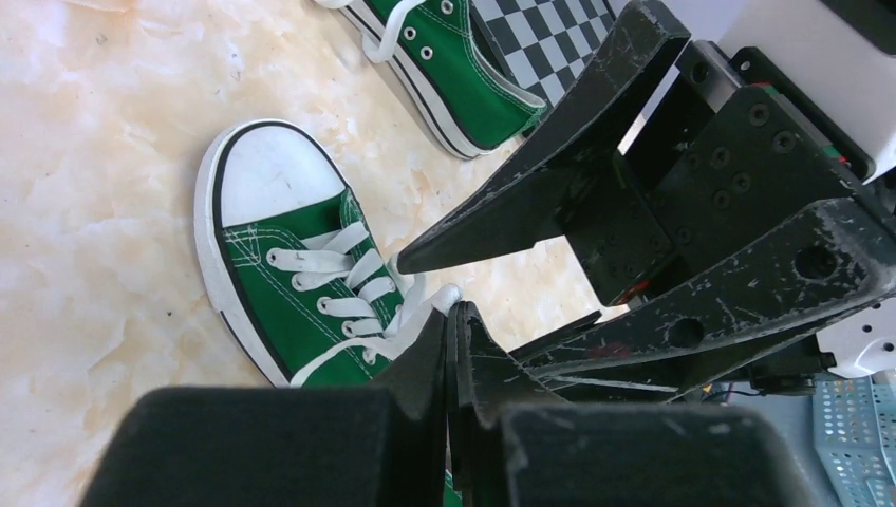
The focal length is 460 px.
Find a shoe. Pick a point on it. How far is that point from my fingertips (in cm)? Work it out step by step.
Where the fingertips would meet: at (455, 313), depth ≈ 14.9 cm
Shoe: at (324, 314), depth ≈ 23.3 cm
Ahead = object depth - fingertip depth = 23.3 - 14.9 = 8.4 cm
Right of the fingertips ≈ -6.7 cm
Down from the fingertips ≈ 1.2 cm
Distance = √(ahead² + right² + down²) = √(8.4² + (-6.7)² + 1.2²) = 10.8 cm
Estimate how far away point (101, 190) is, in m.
0.219
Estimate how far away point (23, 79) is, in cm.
21.0
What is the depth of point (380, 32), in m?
0.332
